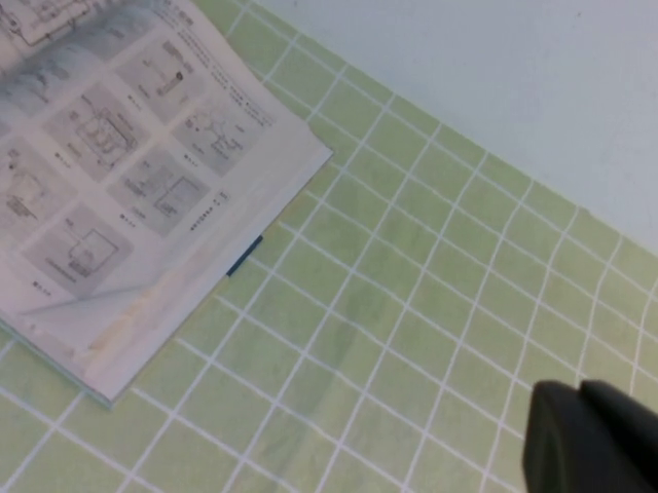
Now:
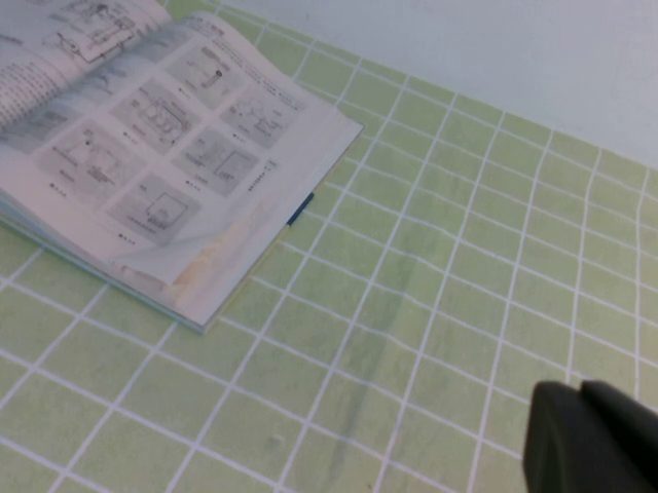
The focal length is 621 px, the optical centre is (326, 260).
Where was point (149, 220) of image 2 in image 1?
[71, 264]
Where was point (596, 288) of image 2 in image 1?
[535, 375]
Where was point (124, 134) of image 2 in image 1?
[56, 155]
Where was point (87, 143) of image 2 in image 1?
[11, 166]
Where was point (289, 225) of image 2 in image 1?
[228, 276]
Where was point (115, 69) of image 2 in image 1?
[58, 66]
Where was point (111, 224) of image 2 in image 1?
[26, 270]
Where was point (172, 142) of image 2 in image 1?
[111, 165]
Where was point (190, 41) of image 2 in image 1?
[151, 33]
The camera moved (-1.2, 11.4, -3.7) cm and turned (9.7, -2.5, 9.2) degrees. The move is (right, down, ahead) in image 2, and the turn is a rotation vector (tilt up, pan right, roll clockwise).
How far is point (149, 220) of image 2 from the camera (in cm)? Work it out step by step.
In image 1: (71, 264)
Lens distortion: small
With the camera's turn undone = (71, 264) rotated by (-9.7, 2.5, -9.2) degrees = (109, 408)
Shift in y = 408 − 220 = 188 px
Pixels from centre = 408 − 260 = 148 px
Depth = (focal length × move down − pixels from centre × move ahead) ÷ shift = (621 × 11.4 − 148 × (-3.7)) ÷ 188 = (7079.4 − (-547.6)) ÷ 188 = 7627 ÷ 188 = 40.6 cm
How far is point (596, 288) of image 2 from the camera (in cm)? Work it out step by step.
In image 1: (535, 375)
Lens distortion: small
With the camera's turn undone = (535, 375) rotated by (-9.7, 2.5, -9.2) degrees = (601, 451)
Shift in y = 451 − 288 = 163 px
Pixels from centre = 451 − 260 = 191 px
Depth = (focal length × move down − pixels from centre × move ahead) ÷ shift = (621 × 11.4 − 191 × (-3.7)) ÷ 163 = (7079.4 − (-706.7)) ÷ 163 = 7786.1 ÷ 163 = 47.8 cm
